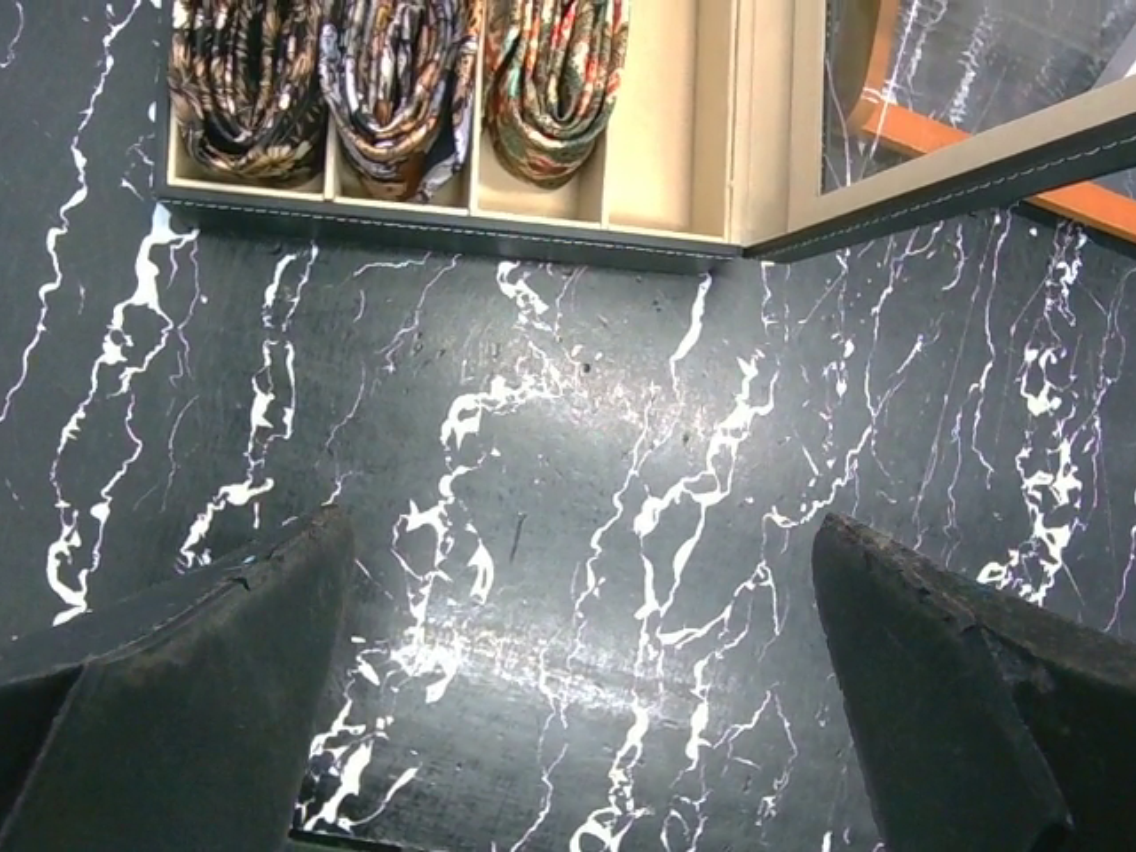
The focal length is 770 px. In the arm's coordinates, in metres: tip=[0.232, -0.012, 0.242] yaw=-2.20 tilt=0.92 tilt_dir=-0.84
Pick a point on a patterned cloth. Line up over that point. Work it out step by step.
Patterned cloth: at (558, 39)
Where the gripper would land: (460, 476)
Error right in the image ≈ 0.032 m
Error up in the image ≈ 0.183 m
Image right, in the arm's axes = (cos(yaw), sin(yaw)) = (cos(-2.20), sin(-2.20)) = (-0.589, -0.808)
Image up, in the arm's axes = (-sin(yaw), cos(yaw)) = (0.808, -0.589)
Move = error right × image right + error up × image up = 0.032 × (-0.589, -0.808) + 0.183 × (0.808, -0.589) = (0.129, -0.134) m
New position = tip + move = (0.232, -0.012) + (0.129, -0.134) = (0.361, -0.146) m
Distance to move = √(0.129² + (-0.134)²) = 0.186 m
Lined up before the move (within 0.02 m)? 0.186 ≥ 0.02, so no
